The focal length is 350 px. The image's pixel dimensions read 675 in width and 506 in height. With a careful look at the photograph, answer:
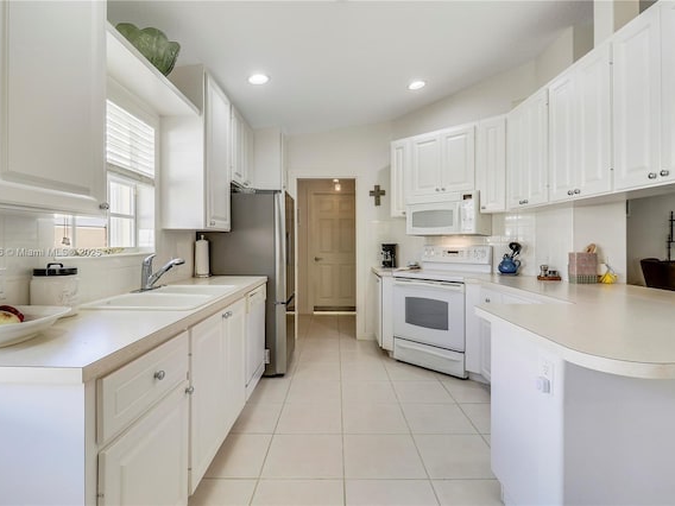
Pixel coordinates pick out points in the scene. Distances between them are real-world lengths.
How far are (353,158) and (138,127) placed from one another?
8.86 ft

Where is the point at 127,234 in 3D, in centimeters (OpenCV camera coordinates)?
(-130, -11, 216)

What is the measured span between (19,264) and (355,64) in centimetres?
253

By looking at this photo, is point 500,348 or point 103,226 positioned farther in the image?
point 103,226

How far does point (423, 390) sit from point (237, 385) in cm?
152

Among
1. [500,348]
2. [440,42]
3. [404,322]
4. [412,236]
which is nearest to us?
[500,348]

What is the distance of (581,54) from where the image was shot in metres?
2.62

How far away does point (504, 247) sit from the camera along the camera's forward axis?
3.32 m

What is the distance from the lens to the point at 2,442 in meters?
0.83

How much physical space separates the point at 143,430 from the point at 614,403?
1.49 meters

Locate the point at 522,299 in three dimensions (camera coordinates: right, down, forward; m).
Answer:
(1.20, 0.30, 2.32)

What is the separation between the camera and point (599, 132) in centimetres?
207

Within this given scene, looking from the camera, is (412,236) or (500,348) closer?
(500,348)

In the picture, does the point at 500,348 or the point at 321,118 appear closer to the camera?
the point at 500,348

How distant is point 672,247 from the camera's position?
2.78 m

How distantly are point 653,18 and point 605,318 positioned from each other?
149cm

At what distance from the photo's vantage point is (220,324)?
185 cm

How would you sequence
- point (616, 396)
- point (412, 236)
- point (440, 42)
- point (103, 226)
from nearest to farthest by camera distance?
point (616, 396)
point (103, 226)
point (440, 42)
point (412, 236)

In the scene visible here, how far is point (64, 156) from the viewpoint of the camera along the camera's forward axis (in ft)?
3.77

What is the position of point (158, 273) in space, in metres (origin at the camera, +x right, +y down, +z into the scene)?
(-1.05, 0.12, 2.06)

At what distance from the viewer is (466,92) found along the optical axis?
360cm

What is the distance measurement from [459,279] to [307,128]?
2505 millimetres

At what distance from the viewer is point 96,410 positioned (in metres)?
0.86
